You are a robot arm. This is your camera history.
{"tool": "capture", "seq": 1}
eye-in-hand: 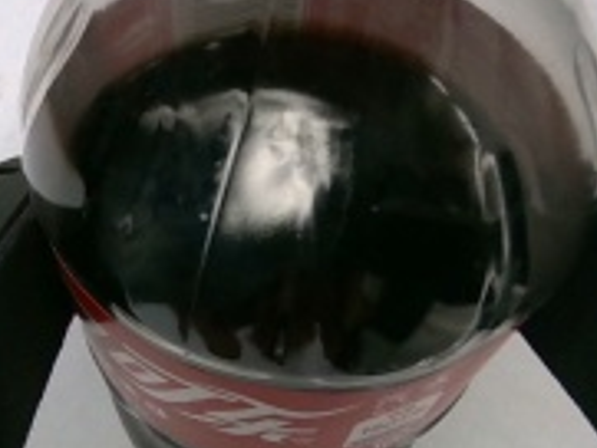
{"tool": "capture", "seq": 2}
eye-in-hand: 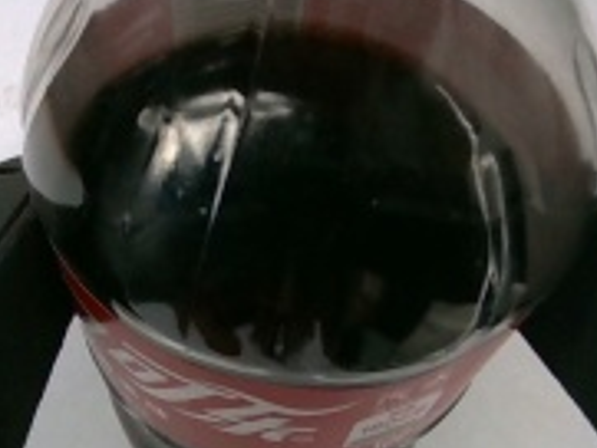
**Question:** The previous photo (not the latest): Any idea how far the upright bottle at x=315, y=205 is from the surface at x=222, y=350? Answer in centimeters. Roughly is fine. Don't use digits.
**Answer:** Two centimetres

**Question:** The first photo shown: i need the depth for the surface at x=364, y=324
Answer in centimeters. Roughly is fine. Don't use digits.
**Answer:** Seven centimetres

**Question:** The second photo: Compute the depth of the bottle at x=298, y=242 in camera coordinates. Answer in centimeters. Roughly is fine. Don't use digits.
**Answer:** Seven centimetres

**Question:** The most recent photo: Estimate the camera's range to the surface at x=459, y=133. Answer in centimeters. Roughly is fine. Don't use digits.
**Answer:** Seven centimetres

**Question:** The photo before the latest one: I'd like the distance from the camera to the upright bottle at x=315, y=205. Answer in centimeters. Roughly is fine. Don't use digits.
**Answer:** Seven centimetres

